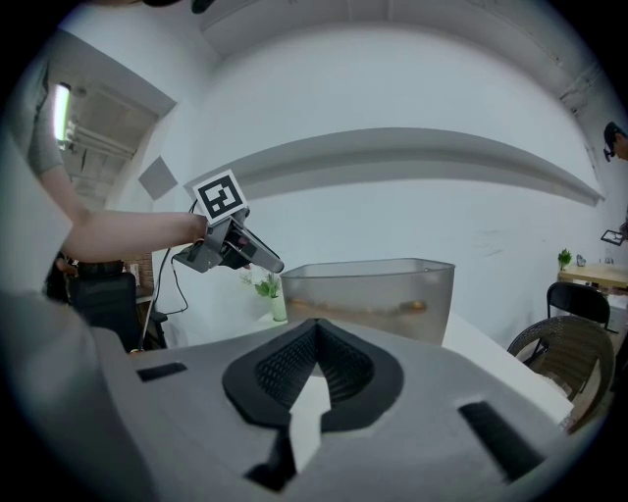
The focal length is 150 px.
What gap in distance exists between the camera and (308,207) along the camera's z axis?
26.54 inches

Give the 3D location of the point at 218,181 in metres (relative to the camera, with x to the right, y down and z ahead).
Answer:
(-0.149, -0.103, 0.192)

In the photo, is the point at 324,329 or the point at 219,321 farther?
the point at 219,321

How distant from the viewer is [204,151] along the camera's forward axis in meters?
0.64

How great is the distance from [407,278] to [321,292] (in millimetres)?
155

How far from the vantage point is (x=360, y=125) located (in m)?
0.47

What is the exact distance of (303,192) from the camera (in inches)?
26.82

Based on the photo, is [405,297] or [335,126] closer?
[405,297]

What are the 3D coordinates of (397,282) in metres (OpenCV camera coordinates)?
(0.141, 0.059, 0.232)

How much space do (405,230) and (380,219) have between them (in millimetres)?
123

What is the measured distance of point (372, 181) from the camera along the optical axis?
0.61 m

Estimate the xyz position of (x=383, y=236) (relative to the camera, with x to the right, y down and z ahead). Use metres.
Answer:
(0.289, -0.051, 0.600)

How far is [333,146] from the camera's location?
1.880 ft

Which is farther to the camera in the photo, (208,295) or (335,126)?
(208,295)

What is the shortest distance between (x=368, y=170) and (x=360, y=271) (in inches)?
18.60

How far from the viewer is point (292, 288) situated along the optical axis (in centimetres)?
28.7

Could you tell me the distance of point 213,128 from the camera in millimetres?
632

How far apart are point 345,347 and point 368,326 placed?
211 mm

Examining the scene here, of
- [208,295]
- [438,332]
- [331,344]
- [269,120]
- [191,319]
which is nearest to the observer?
[331,344]

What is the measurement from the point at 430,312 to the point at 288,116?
84.2 centimetres

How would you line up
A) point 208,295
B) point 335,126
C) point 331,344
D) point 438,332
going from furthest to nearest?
point 208,295 > point 335,126 > point 438,332 > point 331,344

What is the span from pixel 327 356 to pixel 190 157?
1171mm

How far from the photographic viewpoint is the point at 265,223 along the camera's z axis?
0.72 m
